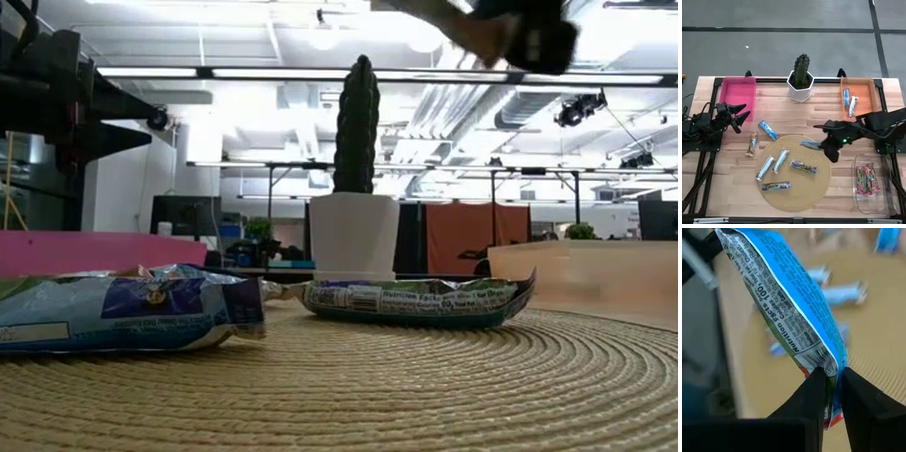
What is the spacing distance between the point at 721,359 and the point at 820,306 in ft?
1.37

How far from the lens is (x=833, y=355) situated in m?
0.09

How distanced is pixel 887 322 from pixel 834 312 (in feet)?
0.30

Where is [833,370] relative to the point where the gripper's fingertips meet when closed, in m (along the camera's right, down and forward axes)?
(-0.001, -0.004, -0.013)

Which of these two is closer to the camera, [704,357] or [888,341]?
[888,341]

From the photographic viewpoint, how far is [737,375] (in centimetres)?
43.3

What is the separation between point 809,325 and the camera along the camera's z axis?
0.307 ft

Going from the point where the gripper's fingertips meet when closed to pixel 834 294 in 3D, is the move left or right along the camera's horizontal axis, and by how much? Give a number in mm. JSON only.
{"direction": "right", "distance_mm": 52}

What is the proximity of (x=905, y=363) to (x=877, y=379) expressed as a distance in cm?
4.4

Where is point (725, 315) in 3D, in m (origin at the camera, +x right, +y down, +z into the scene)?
(-0.166, -0.060, 0.509)

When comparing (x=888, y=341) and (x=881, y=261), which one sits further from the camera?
(x=881, y=261)

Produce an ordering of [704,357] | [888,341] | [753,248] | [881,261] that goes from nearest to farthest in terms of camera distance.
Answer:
[753,248] < [888,341] < [881,261] < [704,357]

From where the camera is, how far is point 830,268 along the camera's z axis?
1.234ft

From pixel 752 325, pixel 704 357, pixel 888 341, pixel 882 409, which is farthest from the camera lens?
pixel 704 357

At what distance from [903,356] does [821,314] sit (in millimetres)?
225

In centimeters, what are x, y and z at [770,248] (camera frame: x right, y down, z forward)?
(-1.2, -4.6, 10.1)

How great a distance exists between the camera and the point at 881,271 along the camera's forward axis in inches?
12.59

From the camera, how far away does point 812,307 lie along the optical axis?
98 mm

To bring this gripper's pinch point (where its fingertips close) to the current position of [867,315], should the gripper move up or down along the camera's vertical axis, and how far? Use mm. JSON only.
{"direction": "up", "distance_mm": 58}

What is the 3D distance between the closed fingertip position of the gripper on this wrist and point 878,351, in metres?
0.21

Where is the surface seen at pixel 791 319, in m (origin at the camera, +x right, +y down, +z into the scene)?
(-0.001, -0.010, 0.097)

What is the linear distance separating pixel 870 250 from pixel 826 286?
99 mm

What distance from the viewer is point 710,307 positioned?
0.55 metres

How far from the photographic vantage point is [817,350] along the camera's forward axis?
0.10 m

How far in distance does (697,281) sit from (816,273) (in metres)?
0.41

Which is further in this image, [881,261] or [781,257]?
[881,261]

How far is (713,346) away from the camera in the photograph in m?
0.50
